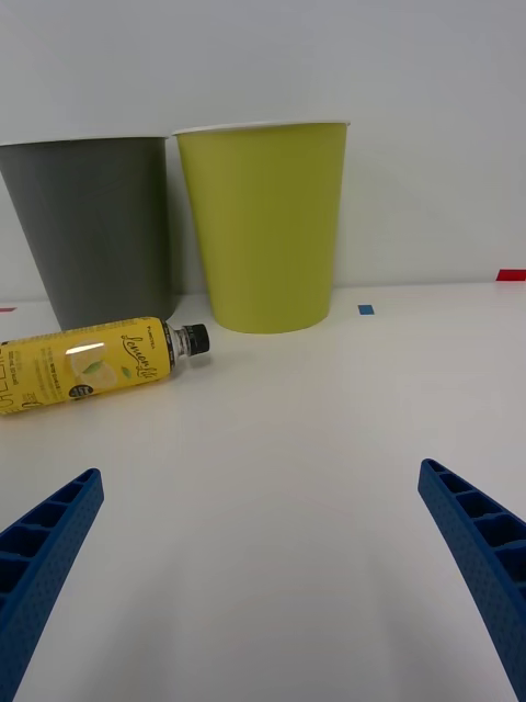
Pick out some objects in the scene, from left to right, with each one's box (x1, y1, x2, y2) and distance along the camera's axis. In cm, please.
1. yellow bottle: [0, 317, 209, 415]; 36.8 cm
2. dark gray bin: [0, 137, 173, 329]; 47.0 cm
3. yellow-green bin: [175, 122, 347, 333]; 44.5 cm

